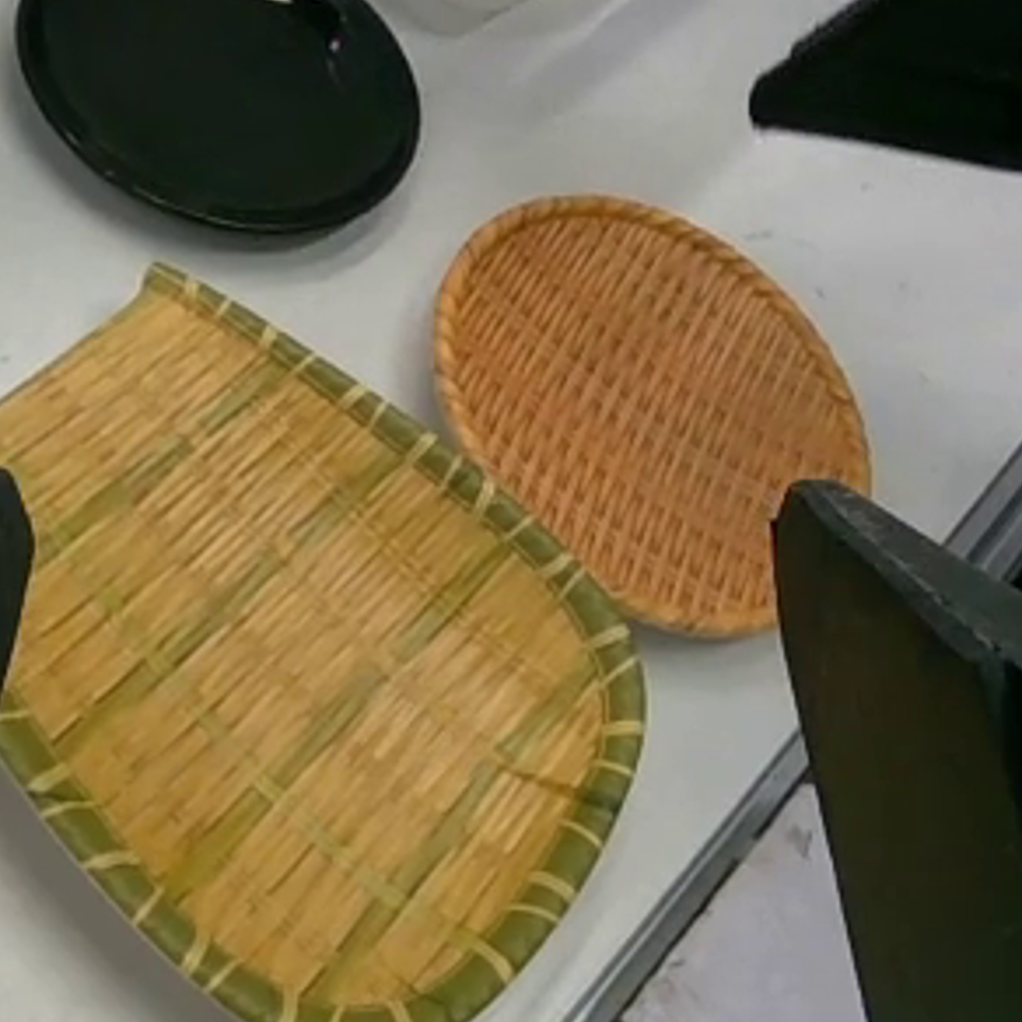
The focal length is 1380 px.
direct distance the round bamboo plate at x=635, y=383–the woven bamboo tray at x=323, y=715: 183 millimetres
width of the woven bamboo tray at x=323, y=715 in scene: 205 millimetres
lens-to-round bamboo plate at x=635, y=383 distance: 504 millimetres
